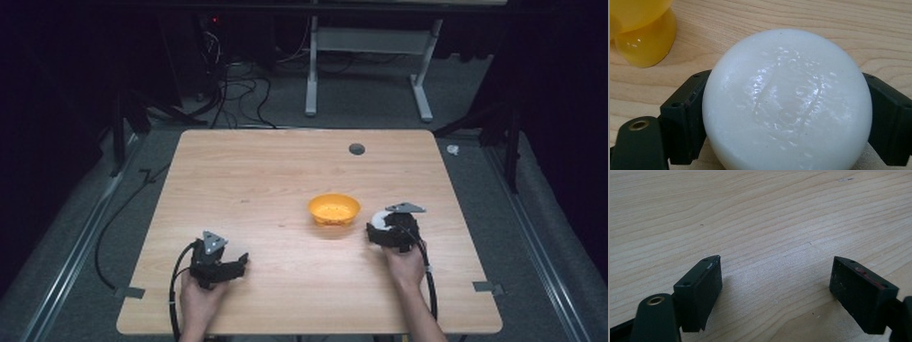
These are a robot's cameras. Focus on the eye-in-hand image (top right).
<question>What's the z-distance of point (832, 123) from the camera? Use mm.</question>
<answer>roughly 64 mm</answer>
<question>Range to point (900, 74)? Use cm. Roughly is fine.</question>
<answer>roughly 11 cm</answer>
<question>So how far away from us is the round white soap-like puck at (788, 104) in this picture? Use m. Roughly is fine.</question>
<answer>roughly 0.07 m</answer>
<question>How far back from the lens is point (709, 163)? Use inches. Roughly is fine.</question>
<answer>roughly 4 in</answer>
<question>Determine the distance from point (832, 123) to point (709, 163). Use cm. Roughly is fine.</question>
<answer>roughly 6 cm</answer>
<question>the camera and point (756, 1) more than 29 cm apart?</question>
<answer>nope</answer>
